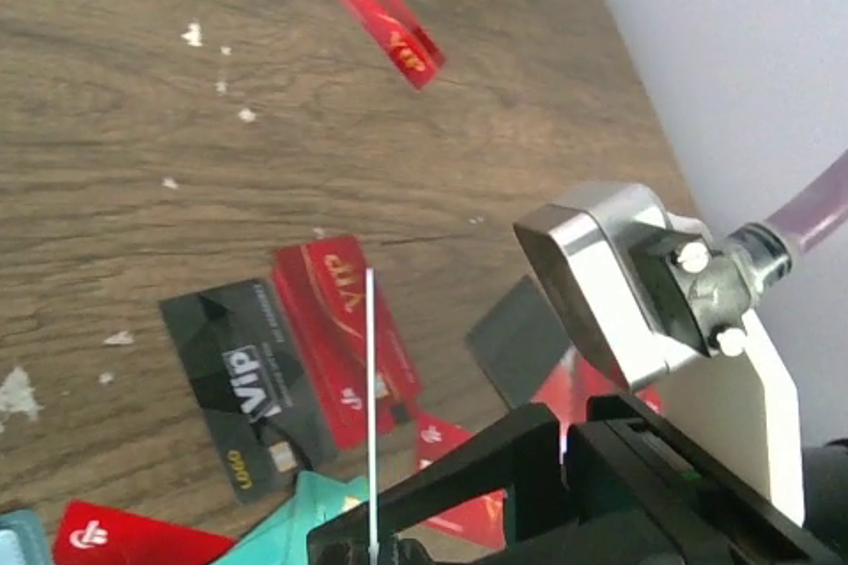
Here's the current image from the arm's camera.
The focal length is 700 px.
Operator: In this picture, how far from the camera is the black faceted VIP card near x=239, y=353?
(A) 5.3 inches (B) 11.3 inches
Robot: B
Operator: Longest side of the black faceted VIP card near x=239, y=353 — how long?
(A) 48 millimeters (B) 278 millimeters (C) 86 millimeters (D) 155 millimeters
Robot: C
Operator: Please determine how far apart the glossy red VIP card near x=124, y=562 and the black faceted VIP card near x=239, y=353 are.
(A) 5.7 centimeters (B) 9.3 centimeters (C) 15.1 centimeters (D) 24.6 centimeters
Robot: B
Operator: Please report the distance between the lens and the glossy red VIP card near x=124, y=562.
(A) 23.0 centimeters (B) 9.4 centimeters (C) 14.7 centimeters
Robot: A
